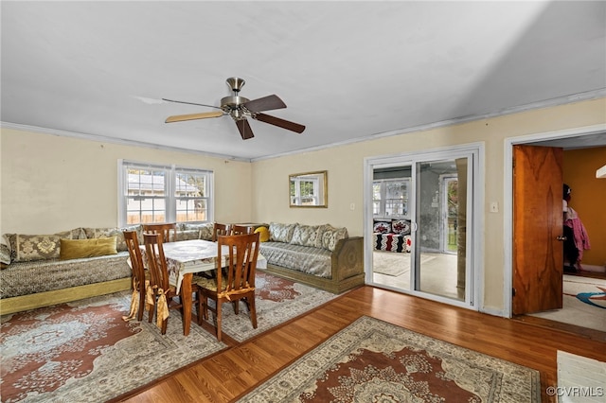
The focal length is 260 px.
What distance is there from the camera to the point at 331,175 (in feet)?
15.9

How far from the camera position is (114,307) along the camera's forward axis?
3.30 m

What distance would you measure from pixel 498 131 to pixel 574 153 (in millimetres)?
3601

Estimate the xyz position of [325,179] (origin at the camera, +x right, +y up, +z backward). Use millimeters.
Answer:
(420, 420, -4934)

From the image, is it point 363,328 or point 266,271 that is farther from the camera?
point 266,271

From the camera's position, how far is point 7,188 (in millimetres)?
3609

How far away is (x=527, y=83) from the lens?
7.93 ft

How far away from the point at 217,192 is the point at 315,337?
418 cm

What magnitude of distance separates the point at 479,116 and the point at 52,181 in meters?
6.05

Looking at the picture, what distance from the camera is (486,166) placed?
323 centimetres

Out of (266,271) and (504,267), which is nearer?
(504,267)

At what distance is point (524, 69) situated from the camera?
7.11ft

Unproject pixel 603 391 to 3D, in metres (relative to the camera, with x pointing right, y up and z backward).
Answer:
(1.47, -0.93, -1.28)

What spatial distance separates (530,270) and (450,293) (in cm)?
96

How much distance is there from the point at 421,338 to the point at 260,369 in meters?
1.60

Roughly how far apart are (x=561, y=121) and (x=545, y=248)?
1.52 m

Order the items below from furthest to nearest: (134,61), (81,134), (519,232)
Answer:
(81,134)
(519,232)
(134,61)

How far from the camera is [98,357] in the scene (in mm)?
2246

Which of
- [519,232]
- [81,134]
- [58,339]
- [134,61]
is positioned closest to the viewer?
[134,61]

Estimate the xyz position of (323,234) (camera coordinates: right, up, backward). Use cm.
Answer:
(36, -58, -466)

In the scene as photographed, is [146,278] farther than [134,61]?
Yes

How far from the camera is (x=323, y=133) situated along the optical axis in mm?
4195

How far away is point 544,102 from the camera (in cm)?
282
